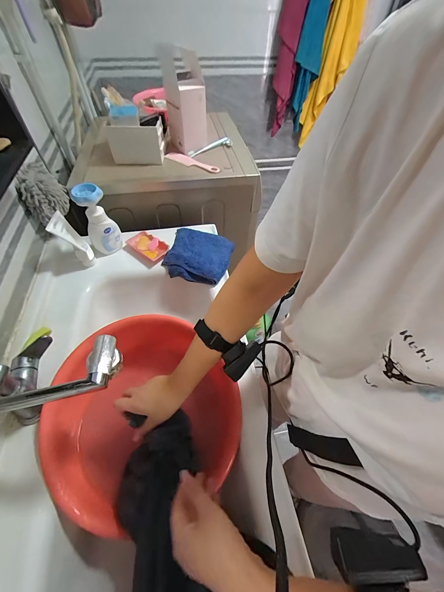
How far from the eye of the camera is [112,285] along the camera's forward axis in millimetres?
679

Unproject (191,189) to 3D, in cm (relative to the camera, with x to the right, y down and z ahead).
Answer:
(-9.9, -34.4, 79.2)

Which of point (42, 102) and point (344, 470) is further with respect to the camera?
point (42, 102)

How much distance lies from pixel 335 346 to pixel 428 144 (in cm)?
18.5

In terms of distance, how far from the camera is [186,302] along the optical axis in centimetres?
79.2

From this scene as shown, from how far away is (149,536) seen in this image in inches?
13.72

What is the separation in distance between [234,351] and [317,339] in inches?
5.43

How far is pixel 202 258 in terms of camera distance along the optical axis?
70.2 centimetres

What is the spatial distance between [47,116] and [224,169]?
564 mm

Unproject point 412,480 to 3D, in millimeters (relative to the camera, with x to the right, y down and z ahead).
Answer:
(167, 161, 214)

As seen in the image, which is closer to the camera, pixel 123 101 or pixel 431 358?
pixel 431 358

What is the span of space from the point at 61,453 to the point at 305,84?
7.705ft

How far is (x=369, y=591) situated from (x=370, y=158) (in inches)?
13.86

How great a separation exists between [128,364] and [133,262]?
336mm

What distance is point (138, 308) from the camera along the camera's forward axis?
74.4cm

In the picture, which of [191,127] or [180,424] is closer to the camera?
[180,424]

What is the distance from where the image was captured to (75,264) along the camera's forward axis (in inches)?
26.74

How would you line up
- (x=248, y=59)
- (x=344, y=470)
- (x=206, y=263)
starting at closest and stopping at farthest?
1. (x=344, y=470)
2. (x=206, y=263)
3. (x=248, y=59)

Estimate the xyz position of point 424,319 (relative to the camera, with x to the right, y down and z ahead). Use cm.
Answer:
(14.9, 1.7, 18.0)

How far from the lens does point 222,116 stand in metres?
1.059

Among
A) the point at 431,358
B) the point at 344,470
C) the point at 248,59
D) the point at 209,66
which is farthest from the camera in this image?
the point at 248,59

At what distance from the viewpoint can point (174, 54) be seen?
1.270 metres

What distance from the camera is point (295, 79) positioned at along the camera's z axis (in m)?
1.676
